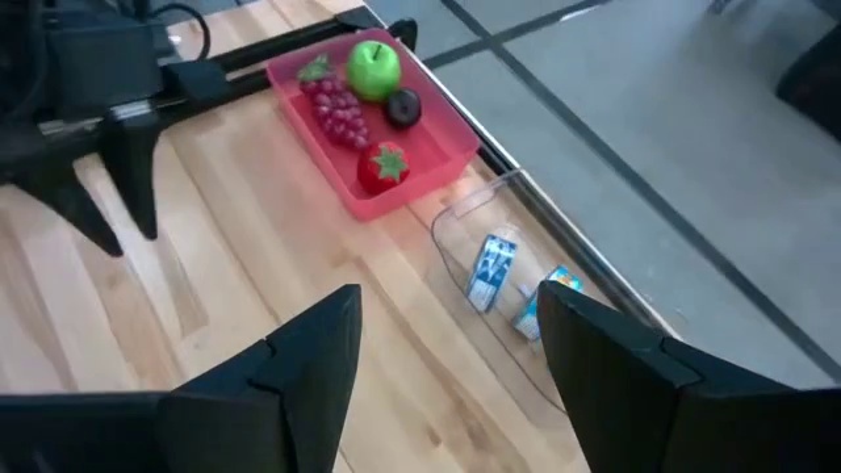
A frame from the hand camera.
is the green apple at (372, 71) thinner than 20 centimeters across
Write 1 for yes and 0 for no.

1

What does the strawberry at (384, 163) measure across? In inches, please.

2.6 inches.

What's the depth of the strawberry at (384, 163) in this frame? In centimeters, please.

51.6 centimeters.

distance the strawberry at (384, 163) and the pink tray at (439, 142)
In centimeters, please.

12.7 centimeters.

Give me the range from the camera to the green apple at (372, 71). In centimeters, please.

58.1 centimeters.

